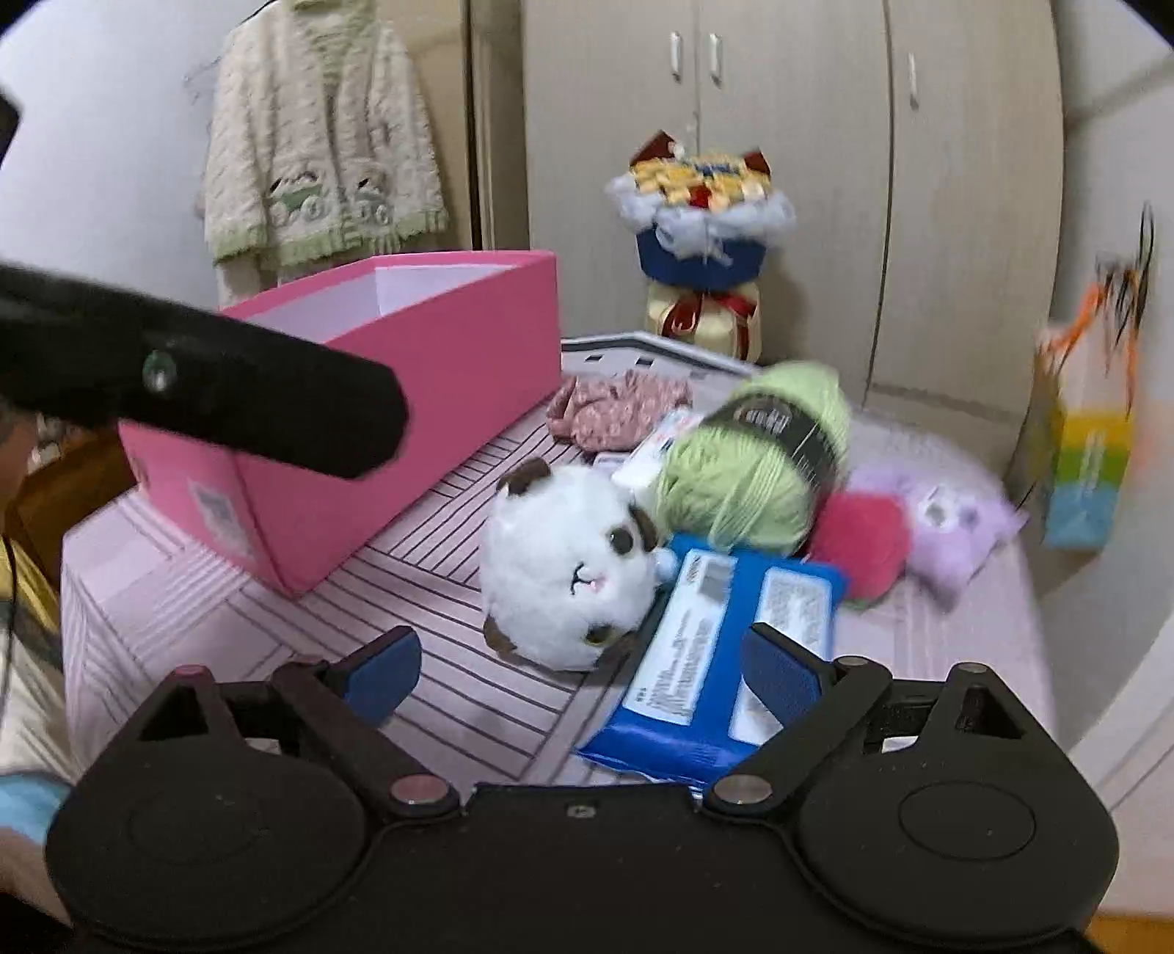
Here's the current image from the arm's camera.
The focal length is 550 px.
- If the photo were rotated 90 degrees clockwise, which would be further right: the white plush toy near (572, 564) or the wardrobe near (907, 124)?
= the wardrobe
- Slicing the image top to bottom at a point between the wardrobe near (907, 124) and the green yarn skein near (727, 488), would the wardrobe near (907, 124) be in the right or left half?
= right
- If someone blew on the wardrobe near (907, 124) from the side facing the middle of the photo, which way would it drift in the image, right or left?
= right
- To stretch a string straight from the camera to one object, which needs the shorter string, the wardrobe near (907, 124) or the white plush toy near (572, 564)?
= the white plush toy
